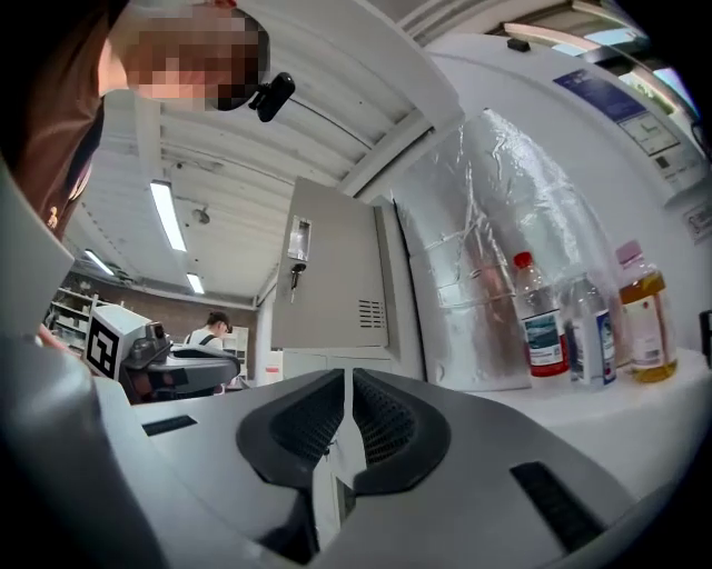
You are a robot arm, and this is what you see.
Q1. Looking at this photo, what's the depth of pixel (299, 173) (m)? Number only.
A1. 1.373

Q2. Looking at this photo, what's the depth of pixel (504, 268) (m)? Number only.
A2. 0.256

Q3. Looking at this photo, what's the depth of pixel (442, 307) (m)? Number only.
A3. 0.348

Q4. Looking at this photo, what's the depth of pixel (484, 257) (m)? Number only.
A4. 0.290

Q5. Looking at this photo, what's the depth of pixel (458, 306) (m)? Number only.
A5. 0.320

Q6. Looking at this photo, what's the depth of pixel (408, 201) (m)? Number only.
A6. 0.474

